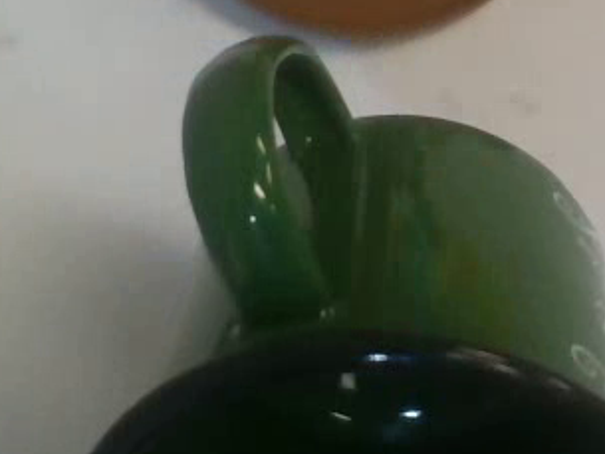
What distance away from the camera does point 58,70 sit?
1.420ft

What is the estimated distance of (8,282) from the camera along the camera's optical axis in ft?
1.40

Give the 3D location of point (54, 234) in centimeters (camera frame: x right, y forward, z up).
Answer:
(-8.5, 42.6, -0.3)

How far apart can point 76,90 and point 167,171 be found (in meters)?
0.04

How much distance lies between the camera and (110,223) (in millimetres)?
424

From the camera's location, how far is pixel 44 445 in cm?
41.8

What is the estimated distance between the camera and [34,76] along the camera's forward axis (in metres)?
0.43

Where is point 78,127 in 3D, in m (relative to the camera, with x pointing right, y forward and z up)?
(-0.077, 0.429, 0.034)

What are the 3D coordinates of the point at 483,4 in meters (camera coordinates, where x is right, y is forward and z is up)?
(0.062, 0.413, 0.077)

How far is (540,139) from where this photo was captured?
15.97 inches

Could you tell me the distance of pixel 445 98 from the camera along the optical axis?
0.41m

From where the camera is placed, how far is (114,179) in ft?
1.40

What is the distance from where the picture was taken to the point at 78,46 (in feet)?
1.42
